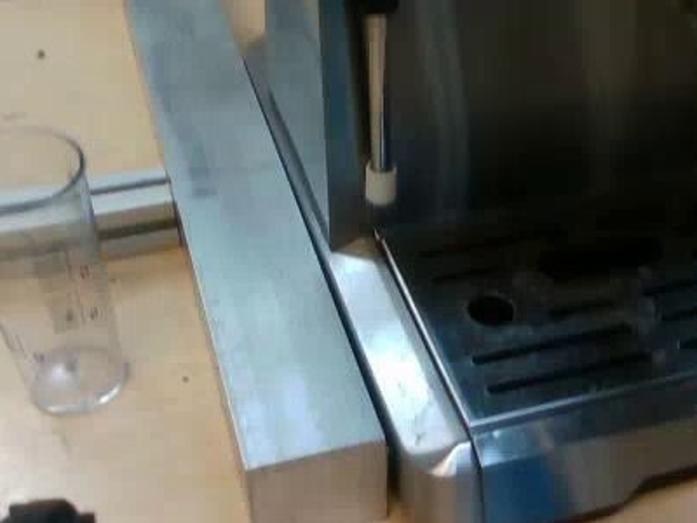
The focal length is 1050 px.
Let me know the depth of point (x=185, y=461). (Unit: cm)
Answer:
Depth: 43.2 cm.
Which one's nearer, point (x=370, y=485) or point (x=236, y=196)?
Answer:
Point (x=370, y=485) sits closer.
What is the Euclidean distance between point (x=236, y=196) and point (x=370, y=485)? (Unit: cm)
Answer:
Roughly 15.6 cm.
Estimate the camera's range to point (x=23, y=326). (Unit: cm)
Answer:
42.0 cm from the camera.
Depth estimate for point (x=598, y=513), please. (Unit: cm)
Answer:
Around 40.4 cm.
Range to point (x=192, y=265)? (Unit: cm)
Answer:
44.7 cm, roughly.
Where along the depth axis is point (x=54, y=243), counting from the camera? (Unit: cm)
Answer:
Roughly 39.6 cm.
